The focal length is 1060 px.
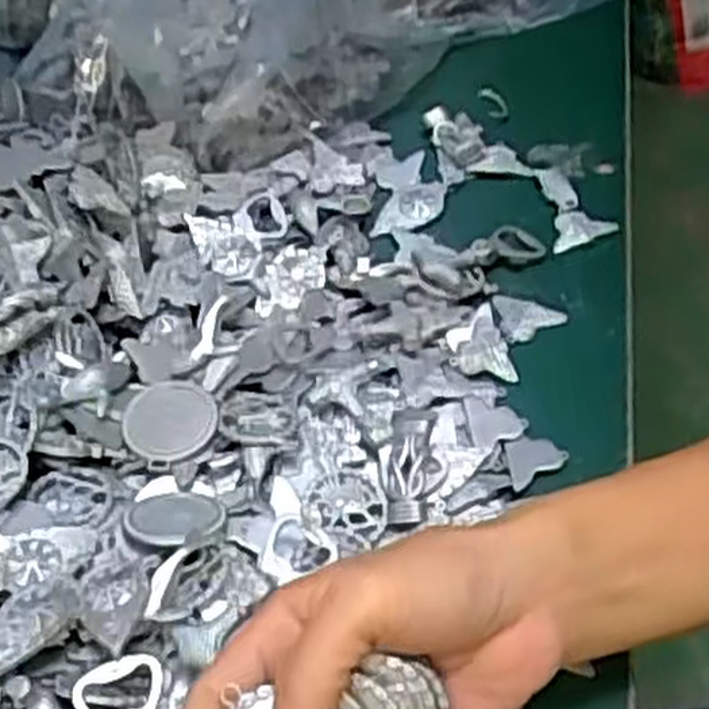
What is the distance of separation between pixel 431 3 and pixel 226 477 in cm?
34.2

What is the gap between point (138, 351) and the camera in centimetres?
48.5

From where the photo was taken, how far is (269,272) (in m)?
0.527

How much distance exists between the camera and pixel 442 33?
65.3 cm

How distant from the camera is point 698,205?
1.637 meters

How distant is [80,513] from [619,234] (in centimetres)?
29.8

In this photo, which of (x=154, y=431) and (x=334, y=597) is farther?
(x=154, y=431)

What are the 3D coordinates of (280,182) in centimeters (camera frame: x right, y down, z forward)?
(-4.1, -9.3, 57.7)

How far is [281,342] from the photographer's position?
0.494 metres

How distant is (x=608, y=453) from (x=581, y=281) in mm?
107

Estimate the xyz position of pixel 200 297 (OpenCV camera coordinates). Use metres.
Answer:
(-0.074, -0.027, 0.504)

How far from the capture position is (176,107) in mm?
587

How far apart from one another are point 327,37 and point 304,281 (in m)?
0.170

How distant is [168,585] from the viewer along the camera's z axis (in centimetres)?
37.7

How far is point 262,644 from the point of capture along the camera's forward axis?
0.322 metres

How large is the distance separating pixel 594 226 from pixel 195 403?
8.94 inches

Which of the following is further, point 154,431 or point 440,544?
point 154,431

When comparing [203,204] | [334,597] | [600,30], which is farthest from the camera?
[600,30]

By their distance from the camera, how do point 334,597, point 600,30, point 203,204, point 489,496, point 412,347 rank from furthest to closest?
1. point 600,30
2. point 203,204
3. point 412,347
4. point 489,496
5. point 334,597

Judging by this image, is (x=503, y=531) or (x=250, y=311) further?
(x=250, y=311)

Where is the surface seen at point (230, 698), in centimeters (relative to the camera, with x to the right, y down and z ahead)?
(-3.6, 10.0, 30.5)

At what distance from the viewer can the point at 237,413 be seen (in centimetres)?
45.7

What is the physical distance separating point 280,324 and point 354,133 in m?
0.152
